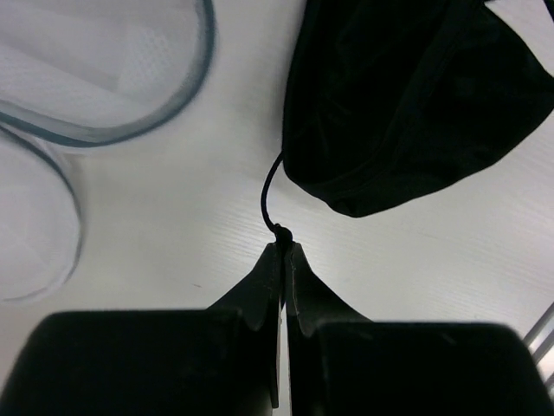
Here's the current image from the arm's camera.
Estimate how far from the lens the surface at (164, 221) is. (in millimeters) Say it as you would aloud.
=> two hundred forty-three millimetres
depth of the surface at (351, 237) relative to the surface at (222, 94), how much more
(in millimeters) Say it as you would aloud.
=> thirty-seven millimetres
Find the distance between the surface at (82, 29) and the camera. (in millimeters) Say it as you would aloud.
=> one hundred ninety-eight millimetres
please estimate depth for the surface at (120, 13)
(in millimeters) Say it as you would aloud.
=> one hundred ninety-six millimetres
